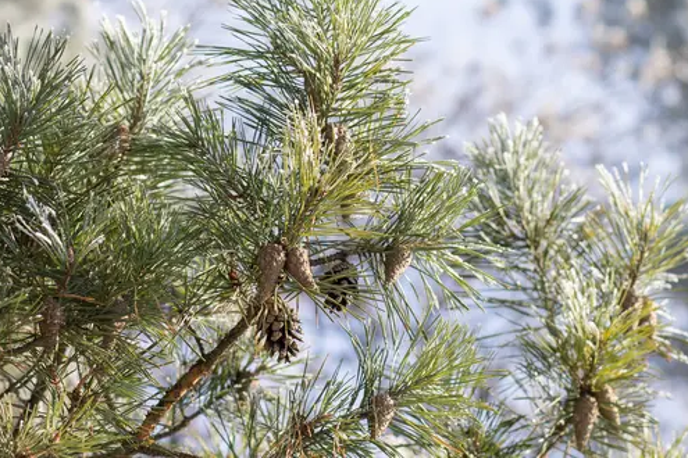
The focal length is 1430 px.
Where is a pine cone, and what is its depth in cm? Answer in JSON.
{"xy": [280, 329], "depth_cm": 108.7}
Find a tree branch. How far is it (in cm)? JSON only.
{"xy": [195, 374], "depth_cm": 111.1}
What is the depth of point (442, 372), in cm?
111.7
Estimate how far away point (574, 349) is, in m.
1.198
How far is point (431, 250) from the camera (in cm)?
110.7
